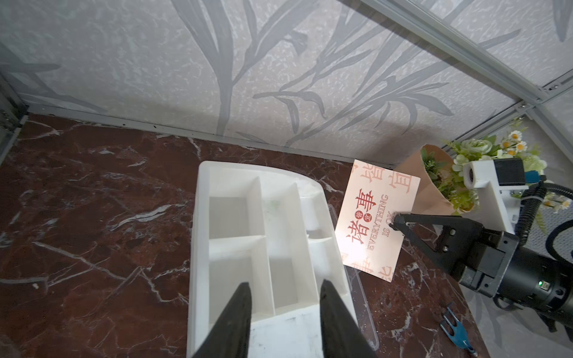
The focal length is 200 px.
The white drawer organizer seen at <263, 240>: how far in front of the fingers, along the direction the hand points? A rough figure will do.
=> 8 centimetres
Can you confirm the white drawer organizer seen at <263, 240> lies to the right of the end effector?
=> No
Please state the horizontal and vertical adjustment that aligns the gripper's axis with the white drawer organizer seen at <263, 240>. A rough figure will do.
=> 2 centimetres left, 5 centimetres down
